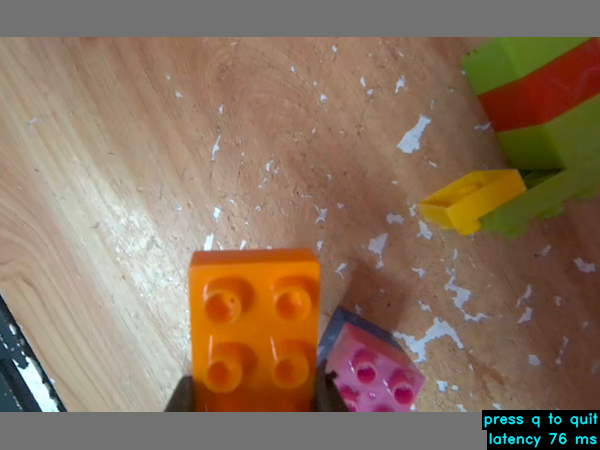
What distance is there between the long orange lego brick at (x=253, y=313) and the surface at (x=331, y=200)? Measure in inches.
4.1 inches.
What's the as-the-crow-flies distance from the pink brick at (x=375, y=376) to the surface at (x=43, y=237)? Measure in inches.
6.9 inches.
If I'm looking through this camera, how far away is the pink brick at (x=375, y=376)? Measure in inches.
5.6 inches.
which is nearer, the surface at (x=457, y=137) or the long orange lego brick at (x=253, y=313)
The long orange lego brick at (x=253, y=313).
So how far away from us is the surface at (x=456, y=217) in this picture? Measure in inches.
6.0 inches.
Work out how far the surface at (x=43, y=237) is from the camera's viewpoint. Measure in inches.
6.7 inches.
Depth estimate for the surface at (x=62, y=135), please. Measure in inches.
6.5 inches.
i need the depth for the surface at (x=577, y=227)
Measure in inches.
7.4 inches.
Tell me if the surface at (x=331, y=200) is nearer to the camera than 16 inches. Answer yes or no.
Yes.
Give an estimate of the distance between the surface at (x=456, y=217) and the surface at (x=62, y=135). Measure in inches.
7.6 inches.
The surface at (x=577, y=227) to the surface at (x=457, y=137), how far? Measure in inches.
2.8 inches.
